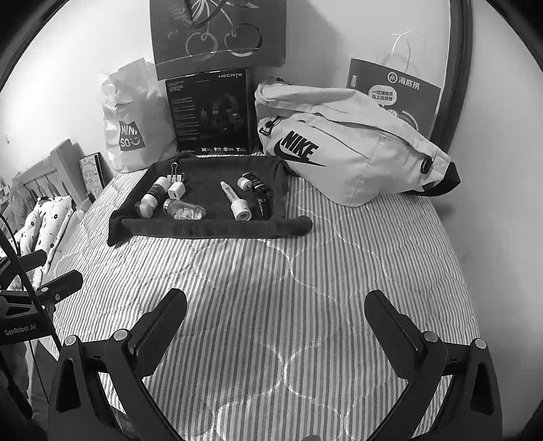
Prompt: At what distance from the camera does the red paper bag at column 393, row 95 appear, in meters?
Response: 0.350 m

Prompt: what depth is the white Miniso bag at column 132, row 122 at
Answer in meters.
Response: 0.365 m

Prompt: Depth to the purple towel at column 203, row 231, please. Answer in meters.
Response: 0.327 m

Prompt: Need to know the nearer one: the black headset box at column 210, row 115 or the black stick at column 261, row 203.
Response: the black stick

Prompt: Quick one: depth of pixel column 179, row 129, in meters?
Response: 0.475 m

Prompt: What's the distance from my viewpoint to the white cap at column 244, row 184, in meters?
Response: 0.403 m

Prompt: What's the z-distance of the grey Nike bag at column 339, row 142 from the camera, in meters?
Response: 0.333 m

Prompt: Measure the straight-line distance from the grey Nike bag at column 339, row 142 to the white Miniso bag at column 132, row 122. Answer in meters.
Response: 0.469 m

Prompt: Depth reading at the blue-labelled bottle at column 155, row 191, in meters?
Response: 0.378 m

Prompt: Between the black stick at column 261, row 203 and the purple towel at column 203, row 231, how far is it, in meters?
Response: 0.116 m

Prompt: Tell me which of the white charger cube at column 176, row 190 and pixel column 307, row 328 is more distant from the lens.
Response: the white charger cube at column 176, row 190

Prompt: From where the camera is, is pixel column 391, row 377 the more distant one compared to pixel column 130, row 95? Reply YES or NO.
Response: NO

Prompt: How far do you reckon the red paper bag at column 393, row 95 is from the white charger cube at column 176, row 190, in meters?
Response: 0.529 m

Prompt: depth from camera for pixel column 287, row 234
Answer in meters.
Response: 0.324 m

